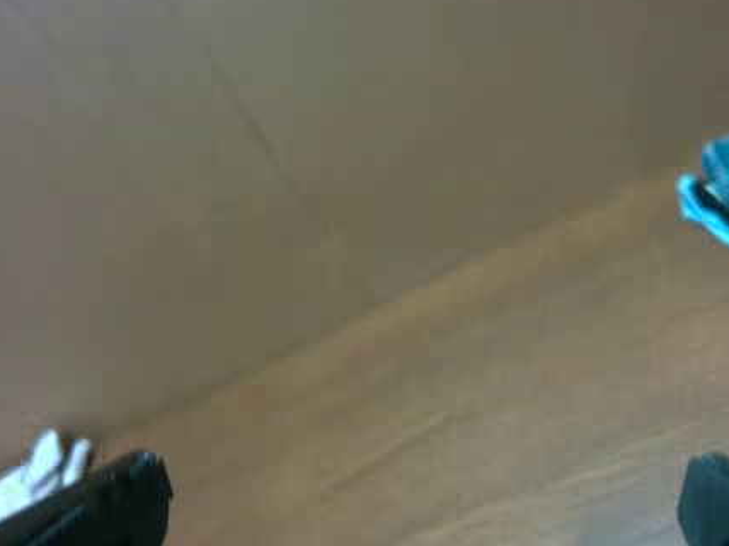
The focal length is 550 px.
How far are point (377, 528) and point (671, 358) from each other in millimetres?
318

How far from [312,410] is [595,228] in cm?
43.0

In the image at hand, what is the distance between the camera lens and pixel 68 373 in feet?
2.749

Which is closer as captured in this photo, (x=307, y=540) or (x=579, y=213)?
(x=307, y=540)

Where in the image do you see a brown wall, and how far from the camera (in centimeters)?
(312, 147), 67.7 centimeters

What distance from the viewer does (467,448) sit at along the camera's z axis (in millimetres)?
530

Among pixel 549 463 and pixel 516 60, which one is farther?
pixel 516 60

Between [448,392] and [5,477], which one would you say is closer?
[448,392]

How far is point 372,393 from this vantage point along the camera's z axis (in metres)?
0.666

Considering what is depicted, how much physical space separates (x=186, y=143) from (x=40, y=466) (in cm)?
52.6

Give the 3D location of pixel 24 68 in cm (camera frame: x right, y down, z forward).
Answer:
(-35.1, -21.3, 61.6)

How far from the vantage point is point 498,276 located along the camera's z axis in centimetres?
71.5

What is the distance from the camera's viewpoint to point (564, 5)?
602 millimetres

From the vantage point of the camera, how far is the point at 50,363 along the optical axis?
0.827 m

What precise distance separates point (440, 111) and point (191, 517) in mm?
560

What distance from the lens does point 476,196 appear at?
2.359 ft

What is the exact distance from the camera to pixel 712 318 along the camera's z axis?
1.623ft

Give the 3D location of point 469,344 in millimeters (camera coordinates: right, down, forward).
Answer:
(125, 85, 645)
